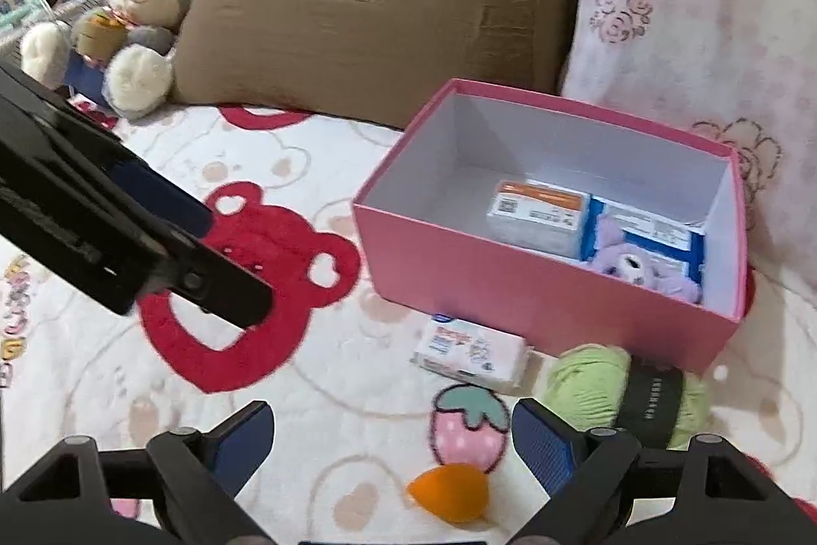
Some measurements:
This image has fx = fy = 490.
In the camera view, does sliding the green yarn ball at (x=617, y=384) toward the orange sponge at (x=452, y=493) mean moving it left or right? left
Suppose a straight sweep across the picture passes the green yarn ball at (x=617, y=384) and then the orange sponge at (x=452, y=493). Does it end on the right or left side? left
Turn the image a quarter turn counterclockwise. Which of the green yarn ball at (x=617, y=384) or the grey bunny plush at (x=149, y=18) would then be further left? the grey bunny plush
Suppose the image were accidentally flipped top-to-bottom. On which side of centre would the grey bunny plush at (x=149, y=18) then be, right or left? left
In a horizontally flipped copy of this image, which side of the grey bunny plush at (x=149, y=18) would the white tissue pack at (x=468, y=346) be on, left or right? left
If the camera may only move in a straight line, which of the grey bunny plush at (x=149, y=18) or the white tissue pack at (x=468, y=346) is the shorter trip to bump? the white tissue pack
